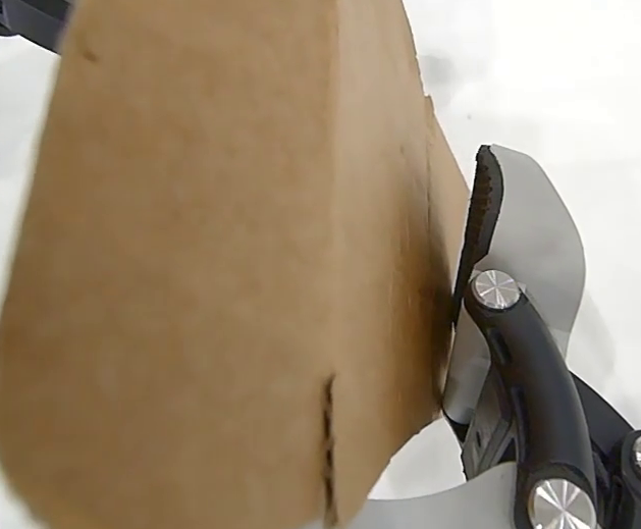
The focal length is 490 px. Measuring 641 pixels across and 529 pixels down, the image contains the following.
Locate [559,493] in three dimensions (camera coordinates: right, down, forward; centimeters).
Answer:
(2.9, 2.9, 6.1)

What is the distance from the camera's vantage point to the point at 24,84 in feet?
1.114

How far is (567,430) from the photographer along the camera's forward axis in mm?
68

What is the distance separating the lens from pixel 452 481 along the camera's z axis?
0.583 ft

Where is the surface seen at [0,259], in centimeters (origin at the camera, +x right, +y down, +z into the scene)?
(-18.1, -0.4, 30.9)

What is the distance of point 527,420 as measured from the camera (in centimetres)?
7.1

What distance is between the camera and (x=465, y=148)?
19.5cm

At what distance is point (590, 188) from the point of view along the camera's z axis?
6.68 inches

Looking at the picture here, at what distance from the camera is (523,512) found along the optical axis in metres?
0.061

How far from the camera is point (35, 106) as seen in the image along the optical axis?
329 mm

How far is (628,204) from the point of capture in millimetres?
163

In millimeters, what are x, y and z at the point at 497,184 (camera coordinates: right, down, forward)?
(36, -16, 97)
